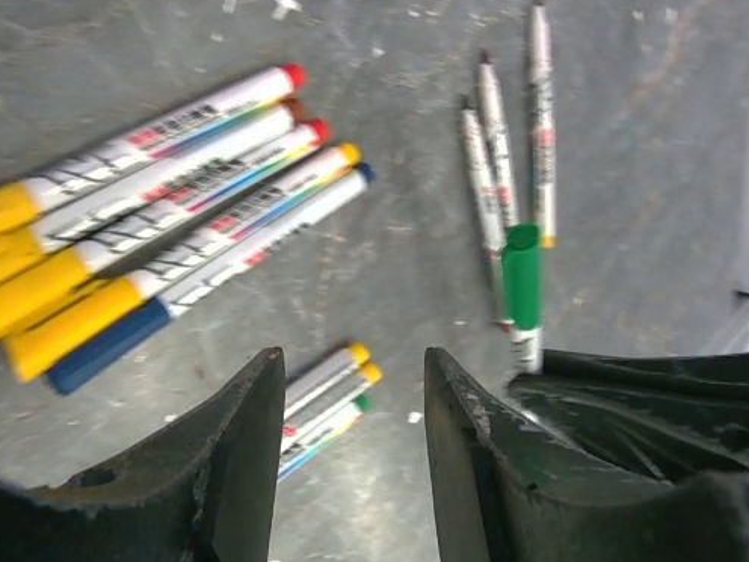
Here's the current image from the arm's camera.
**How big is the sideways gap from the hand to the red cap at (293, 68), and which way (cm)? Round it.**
Left 2 centimeters

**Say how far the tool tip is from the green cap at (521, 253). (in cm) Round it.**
About 7 centimeters

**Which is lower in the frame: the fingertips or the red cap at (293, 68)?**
The fingertips

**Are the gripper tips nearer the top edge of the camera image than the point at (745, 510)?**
Yes

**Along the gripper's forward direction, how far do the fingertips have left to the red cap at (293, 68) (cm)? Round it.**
About 11 centimeters

